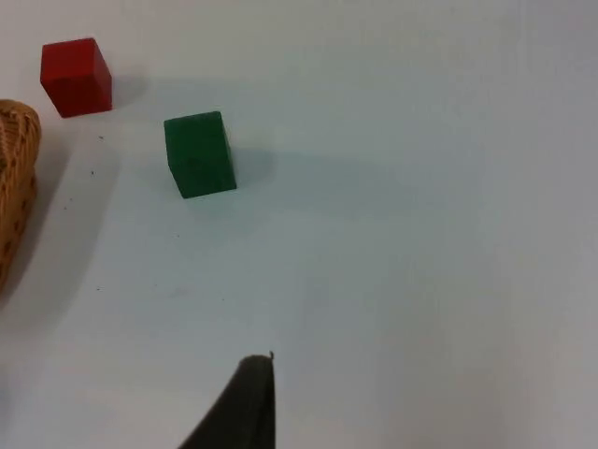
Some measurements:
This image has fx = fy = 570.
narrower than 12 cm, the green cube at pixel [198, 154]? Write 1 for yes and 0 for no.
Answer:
1
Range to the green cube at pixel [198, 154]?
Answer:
The camera sees the green cube at pixel [198, 154] at a depth of 457 mm.
